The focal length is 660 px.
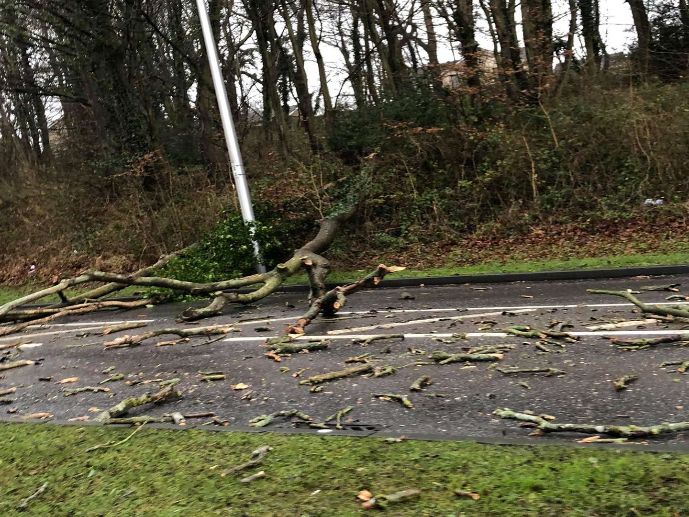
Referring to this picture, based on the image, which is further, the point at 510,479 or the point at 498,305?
the point at 498,305

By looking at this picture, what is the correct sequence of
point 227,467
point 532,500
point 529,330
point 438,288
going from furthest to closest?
point 438,288, point 529,330, point 227,467, point 532,500

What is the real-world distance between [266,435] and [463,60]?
1659 centimetres

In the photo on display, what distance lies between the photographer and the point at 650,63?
21.7 metres

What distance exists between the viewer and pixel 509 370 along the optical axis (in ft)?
20.1

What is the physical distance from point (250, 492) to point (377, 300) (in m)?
8.10

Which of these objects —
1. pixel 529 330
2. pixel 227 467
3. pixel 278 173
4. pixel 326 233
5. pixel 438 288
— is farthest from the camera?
pixel 278 173

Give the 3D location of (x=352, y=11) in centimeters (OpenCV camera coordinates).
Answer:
(30, -900, 2403)

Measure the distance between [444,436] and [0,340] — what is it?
31.8 feet

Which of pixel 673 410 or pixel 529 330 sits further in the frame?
pixel 529 330

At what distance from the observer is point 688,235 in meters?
14.3

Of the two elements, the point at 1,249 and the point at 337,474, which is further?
the point at 1,249

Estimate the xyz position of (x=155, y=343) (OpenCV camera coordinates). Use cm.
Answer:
(-271, 122, 942)

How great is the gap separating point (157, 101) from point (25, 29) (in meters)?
5.64

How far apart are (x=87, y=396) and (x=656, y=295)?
7692mm

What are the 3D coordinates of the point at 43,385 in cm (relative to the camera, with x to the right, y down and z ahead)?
(-347, 146, 757)

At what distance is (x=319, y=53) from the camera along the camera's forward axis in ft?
83.6

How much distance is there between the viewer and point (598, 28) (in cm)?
2361

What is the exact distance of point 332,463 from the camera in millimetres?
4097

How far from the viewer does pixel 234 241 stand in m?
15.7

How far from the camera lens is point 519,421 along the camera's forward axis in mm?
4816

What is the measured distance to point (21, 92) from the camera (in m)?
21.7

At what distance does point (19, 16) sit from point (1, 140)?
974 cm
